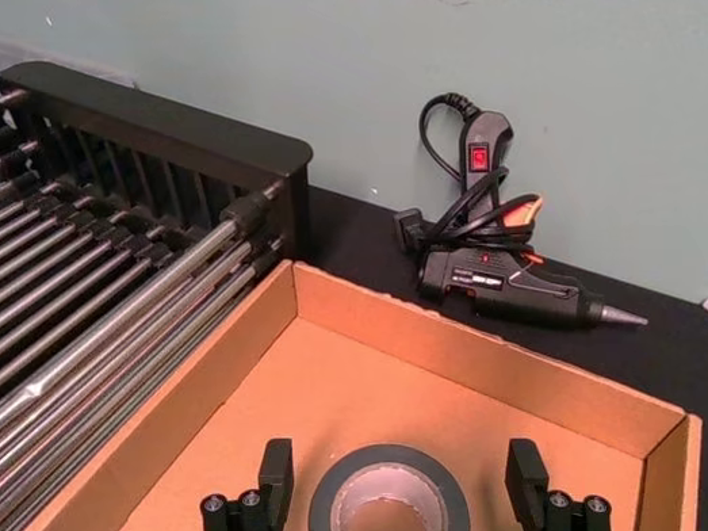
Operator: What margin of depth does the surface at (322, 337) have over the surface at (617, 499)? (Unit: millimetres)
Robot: 70
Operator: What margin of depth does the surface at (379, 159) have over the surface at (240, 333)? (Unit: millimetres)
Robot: 108
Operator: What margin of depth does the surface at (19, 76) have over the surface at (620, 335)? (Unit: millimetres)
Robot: 44
